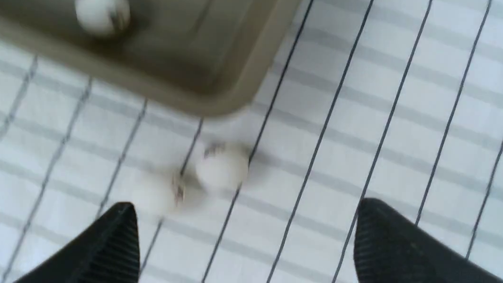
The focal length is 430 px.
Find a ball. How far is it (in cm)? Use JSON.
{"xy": [101, 0], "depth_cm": 33.6}
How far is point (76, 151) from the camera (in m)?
0.345
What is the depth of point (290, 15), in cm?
27.7
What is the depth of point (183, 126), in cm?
35.3
